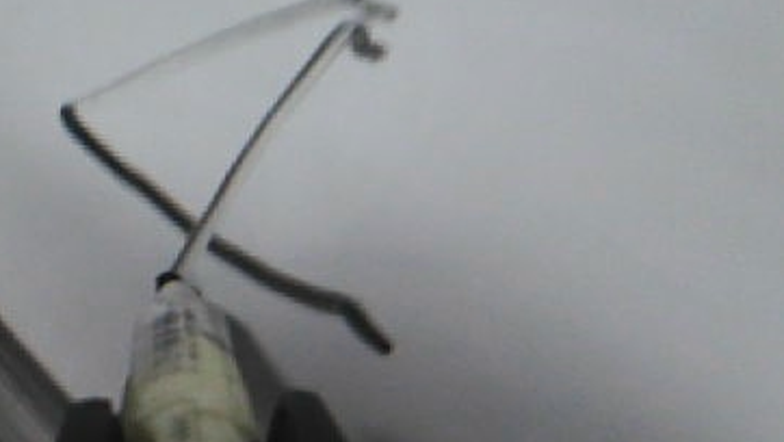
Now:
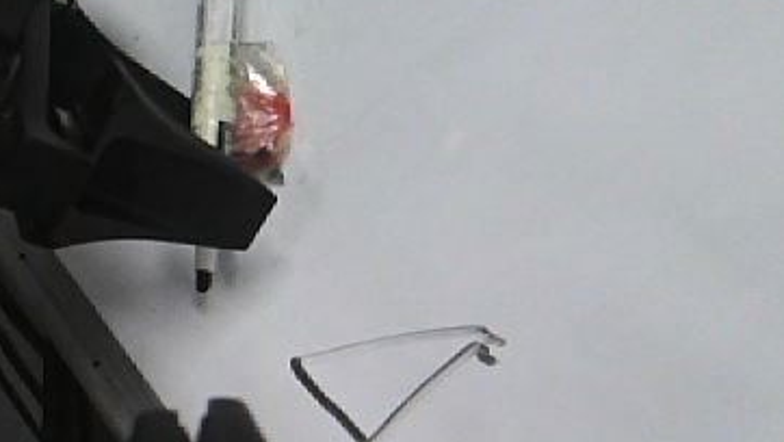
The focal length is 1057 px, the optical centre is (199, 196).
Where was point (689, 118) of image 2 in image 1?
out of view
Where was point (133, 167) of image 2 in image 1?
moved
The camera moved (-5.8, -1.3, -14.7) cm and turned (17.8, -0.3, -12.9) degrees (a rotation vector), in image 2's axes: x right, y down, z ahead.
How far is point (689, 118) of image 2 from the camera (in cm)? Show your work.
Match in image 1: out of view, so can't triangulate
Depth by eye ~ 29.7 cm
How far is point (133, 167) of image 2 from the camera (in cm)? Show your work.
Match in image 1: it moved, so can't triangulate
Depth by eye ~ 28.9 cm
